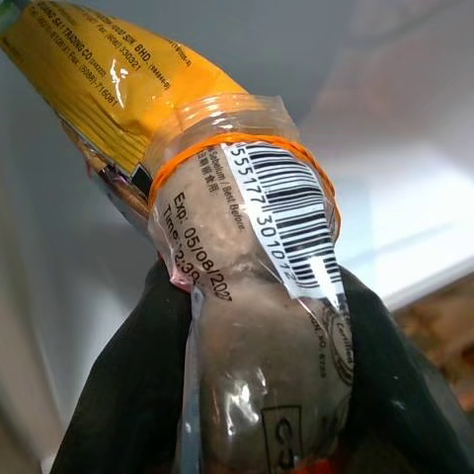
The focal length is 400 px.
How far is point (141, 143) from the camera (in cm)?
8.3
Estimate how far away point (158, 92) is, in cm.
8.4
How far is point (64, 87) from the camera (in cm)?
8.8
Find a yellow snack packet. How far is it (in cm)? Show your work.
Location: (114, 78)
Opposite edges: (55, 111), (139, 27)
Apparent span = √((139 - 55)² + (111 - 27)²) = 119 px
Real span ≈ 2.7 cm
Distance from the camera = focal length · real span / apparent span = 400 · 2.7 / 119 = 9.1 cm
